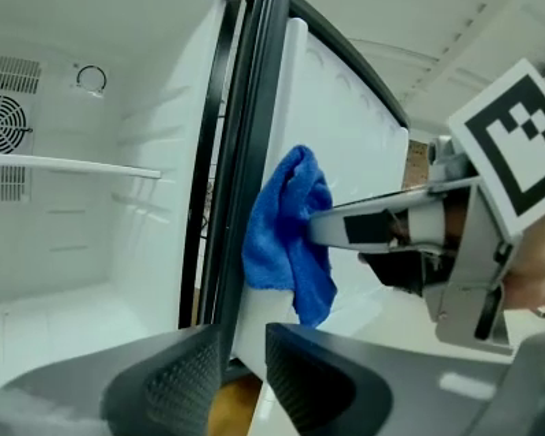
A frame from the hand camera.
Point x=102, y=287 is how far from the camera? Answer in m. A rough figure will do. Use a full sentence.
Point x=102, y=287 sits 0.27 m from the camera.
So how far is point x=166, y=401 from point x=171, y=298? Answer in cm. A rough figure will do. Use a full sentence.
distance from point x=166, y=401 to point x=171, y=298 is roughly 15 cm
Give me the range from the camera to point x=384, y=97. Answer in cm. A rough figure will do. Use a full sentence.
The range from the camera to point x=384, y=97 is 31 cm.
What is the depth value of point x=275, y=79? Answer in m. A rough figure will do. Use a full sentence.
The distance between the lens and point x=275, y=79 is 0.16 m.
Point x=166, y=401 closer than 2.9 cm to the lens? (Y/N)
N
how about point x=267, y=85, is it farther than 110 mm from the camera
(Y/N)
Y
